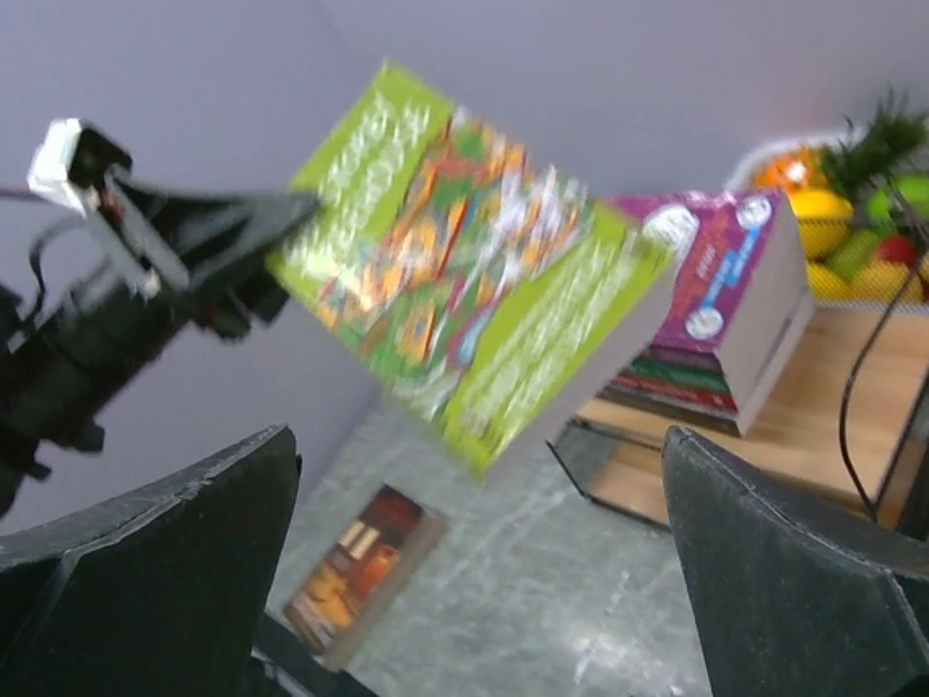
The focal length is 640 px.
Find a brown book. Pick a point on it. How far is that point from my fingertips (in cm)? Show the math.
Where the fingertips would meet: pixel (477, 443), depth ≈ 14.9 cm
Brown book: pixel (384, 545), depth ≈ 75.0 cm
Forward = object depth - fingertip depth = 75.0 - 14.9 = 60.1 cm
Right of the fingertips ≈ -13.1 cm
Down from the fingertips ≈ 19.5 cm
Distance = √(forward² + right² + down²) = √(60.1² + (-13.1)² + 19.5²) = 64.5 cm
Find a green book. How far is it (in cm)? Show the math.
Pixel: (489, 290)
Edges: (377, 377), (545, 166)
Apparent size = √((545 - 377)² + (377 - 166)²) = 270 px
True size ≈ 13.3 cm
Distance = focal length · true size / apparent size = 640 · 13.3 / 270 = 31.5 cm
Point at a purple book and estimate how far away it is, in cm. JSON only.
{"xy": [723, 228], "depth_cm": 44.6}
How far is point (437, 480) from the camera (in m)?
0.813
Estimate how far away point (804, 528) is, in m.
0.086
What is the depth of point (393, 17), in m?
0.854
